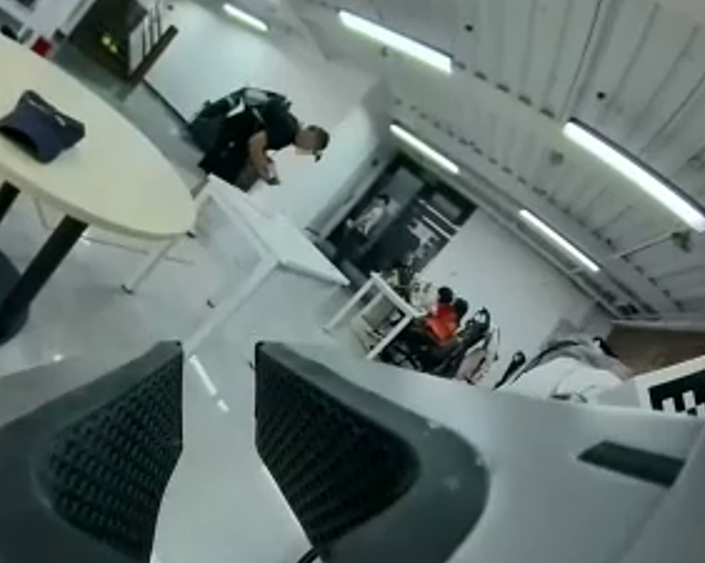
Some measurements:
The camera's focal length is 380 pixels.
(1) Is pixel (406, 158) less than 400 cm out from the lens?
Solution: no
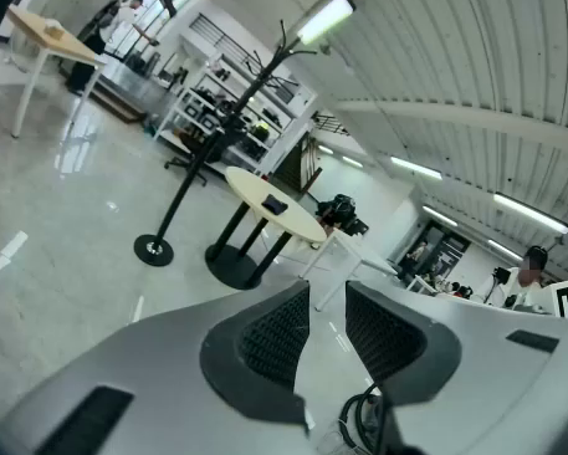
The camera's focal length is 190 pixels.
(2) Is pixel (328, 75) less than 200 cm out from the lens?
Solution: no
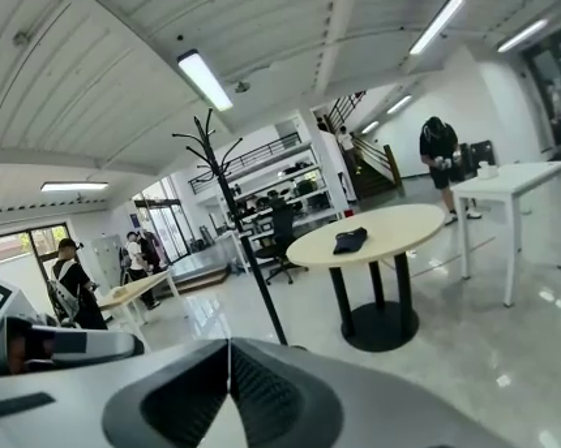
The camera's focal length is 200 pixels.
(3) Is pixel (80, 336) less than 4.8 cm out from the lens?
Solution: no
